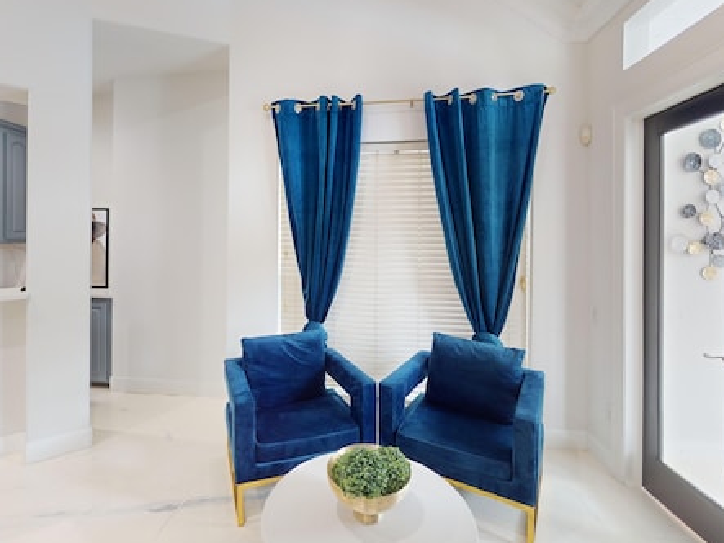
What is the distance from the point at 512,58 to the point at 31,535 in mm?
3838

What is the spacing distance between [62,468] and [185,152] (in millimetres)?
2591

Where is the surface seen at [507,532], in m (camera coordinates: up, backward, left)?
(-1.22, -2.10, -0.67)

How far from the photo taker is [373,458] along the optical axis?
142cm

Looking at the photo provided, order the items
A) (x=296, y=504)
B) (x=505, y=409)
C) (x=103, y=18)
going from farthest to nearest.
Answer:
(x=103, y=18)
(x=505, y=409)
(x=296, y=504)

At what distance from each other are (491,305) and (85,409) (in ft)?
9.02

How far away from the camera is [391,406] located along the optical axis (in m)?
2.22

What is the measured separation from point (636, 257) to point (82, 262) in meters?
3.36

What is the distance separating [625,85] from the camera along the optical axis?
2619 millimetres

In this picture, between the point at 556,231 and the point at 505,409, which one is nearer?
the point at 505,409

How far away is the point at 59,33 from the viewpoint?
260 cm

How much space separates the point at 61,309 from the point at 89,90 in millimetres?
1427

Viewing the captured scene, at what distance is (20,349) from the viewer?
2613mm

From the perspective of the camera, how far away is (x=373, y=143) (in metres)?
3.10

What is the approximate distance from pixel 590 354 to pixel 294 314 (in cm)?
204

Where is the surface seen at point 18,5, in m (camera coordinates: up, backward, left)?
(1.58, -2.44, 2.04)

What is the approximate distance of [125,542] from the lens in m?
1.87

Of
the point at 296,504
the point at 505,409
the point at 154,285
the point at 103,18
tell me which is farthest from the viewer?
the point at 154,285

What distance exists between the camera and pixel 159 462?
2.60 m

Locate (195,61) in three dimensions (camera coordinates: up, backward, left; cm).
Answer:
(171, -348, 137)

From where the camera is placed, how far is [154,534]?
1934 mm

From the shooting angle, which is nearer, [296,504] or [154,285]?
[296,504]
